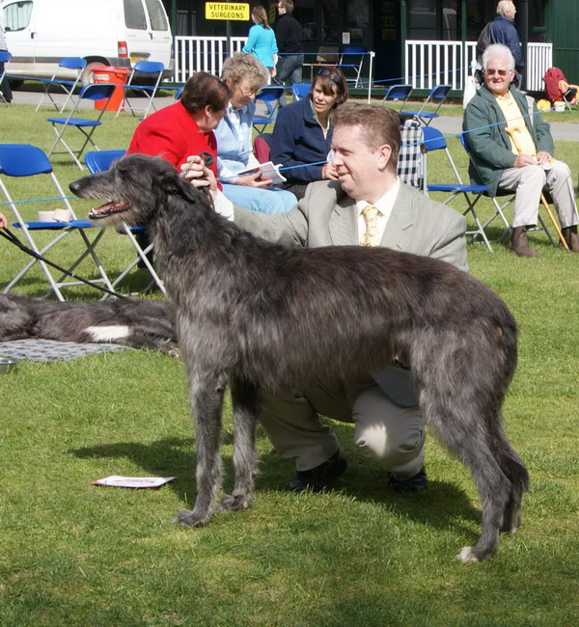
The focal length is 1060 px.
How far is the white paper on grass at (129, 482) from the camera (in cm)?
474.6
